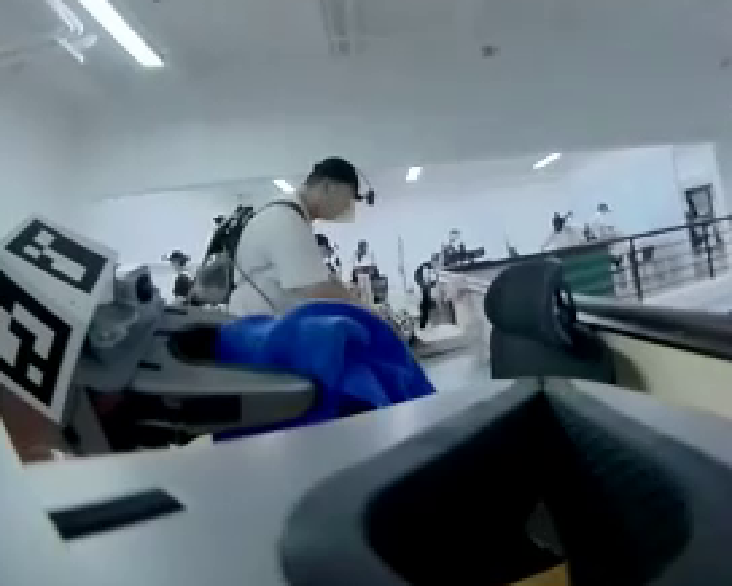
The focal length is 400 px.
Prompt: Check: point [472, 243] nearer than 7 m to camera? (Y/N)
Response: Y.

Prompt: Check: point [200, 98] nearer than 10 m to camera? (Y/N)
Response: Y.

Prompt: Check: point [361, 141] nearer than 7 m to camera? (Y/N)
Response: Y.

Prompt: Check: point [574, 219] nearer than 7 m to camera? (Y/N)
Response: Y.

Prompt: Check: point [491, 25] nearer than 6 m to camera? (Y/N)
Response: Y.

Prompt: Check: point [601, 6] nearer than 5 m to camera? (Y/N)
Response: Y.

